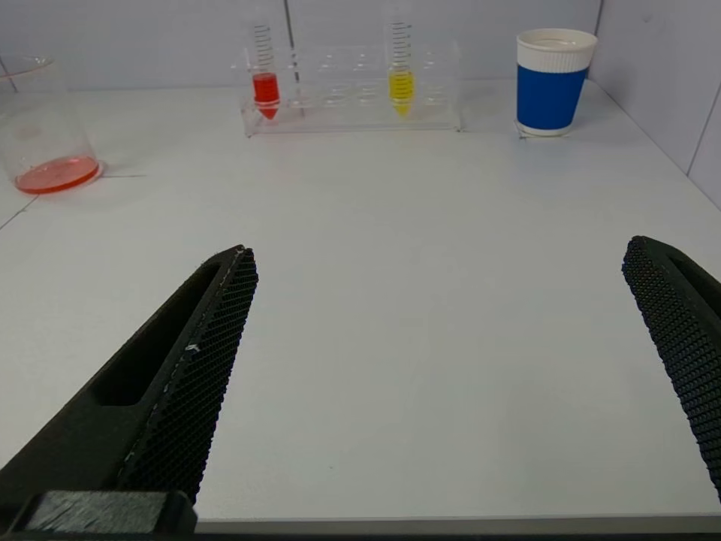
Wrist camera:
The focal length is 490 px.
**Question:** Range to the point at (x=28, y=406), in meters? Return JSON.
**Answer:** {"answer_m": 0.278}

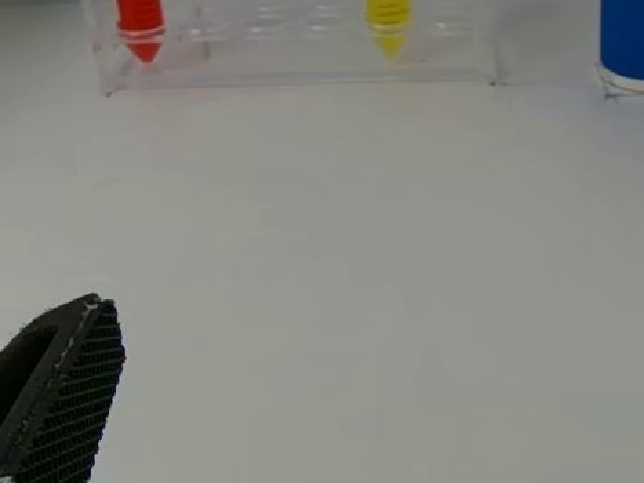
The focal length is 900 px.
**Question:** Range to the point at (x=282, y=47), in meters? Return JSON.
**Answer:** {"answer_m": 0.570}

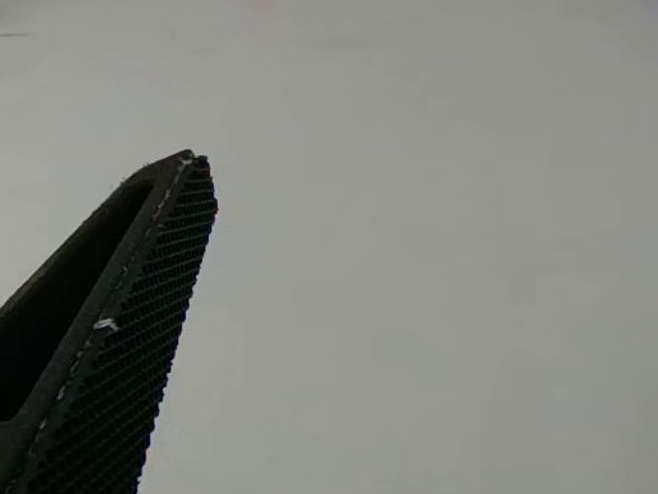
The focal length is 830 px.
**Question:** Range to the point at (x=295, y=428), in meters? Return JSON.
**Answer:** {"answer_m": 0.268}

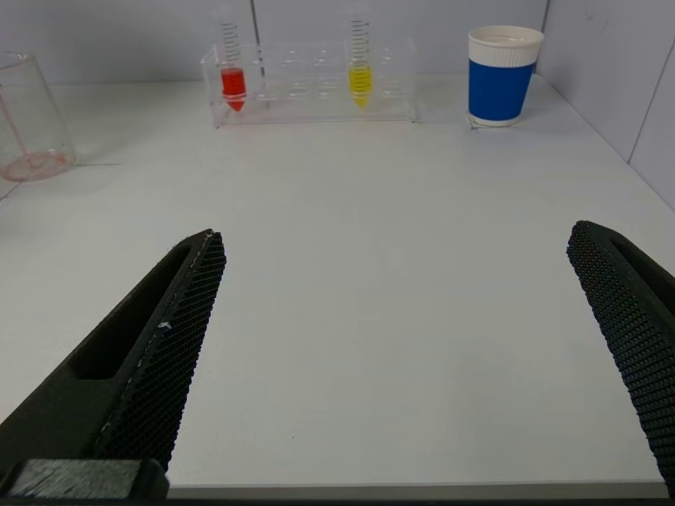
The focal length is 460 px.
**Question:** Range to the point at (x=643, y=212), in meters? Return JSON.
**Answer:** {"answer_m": 0.367}

